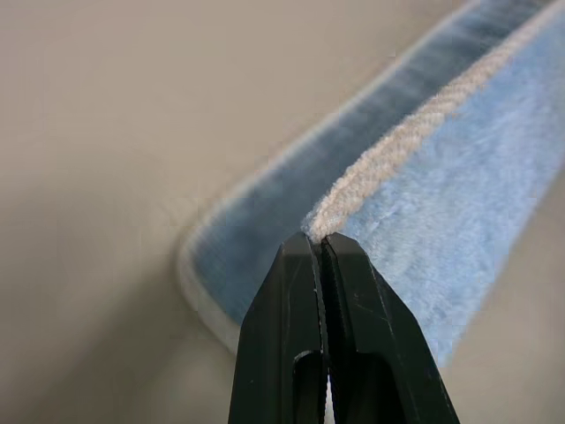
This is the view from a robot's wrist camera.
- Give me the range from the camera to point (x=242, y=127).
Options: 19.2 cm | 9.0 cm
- 19.2 cm
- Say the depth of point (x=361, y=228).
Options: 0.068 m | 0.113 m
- 0.113 m
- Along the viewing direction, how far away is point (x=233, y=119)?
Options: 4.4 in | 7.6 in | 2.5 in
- 7.6 in
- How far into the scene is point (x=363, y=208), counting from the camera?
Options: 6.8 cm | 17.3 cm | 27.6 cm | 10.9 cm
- 10.9 cm
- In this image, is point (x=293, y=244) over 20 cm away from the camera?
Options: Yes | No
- No
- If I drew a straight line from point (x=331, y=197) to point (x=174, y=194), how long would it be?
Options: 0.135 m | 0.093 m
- 0.093 m
